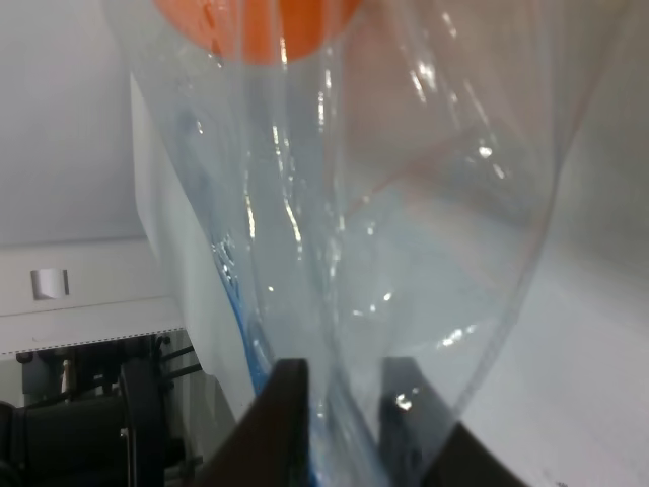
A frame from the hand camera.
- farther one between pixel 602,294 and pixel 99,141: pixel 99,141
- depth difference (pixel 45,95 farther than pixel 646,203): 0.700 meters
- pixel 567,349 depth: 0.157 meters
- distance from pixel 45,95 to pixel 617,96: 0.841 meters
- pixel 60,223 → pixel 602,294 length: 0.931 meters
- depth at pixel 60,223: 0.948 meters
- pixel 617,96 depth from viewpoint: 0.136 meters
